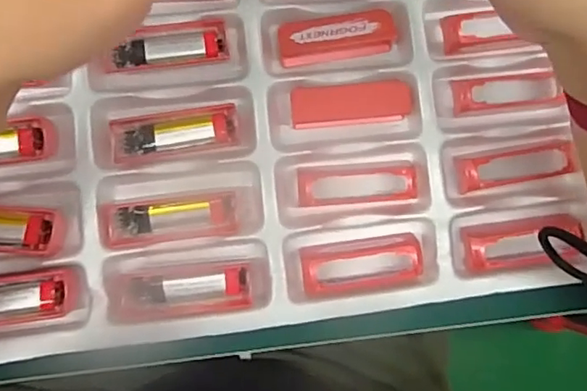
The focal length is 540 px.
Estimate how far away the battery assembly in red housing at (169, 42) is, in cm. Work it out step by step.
Endpoints: (112, 52), (227, 41)
Physical size ~ 7.7 cm
Size in the image = sqrt((227 - 112)**2 + (52 - 41)**2) = 116 px
Depth = focal length * physical size / size in the image = 540 * 7.7 / 116 = 35.8 cm
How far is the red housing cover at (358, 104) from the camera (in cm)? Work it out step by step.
Endpoints: (289, 107), (413, 99)
Physical size ~ 8.7 cm
Size in the image = sqrt((413 - 289)**2 + (107 - 99)**2) = 124 px
Depth = focal length * physical size / size in the image = 540 * 8.7 / 124 = 37.9 cm
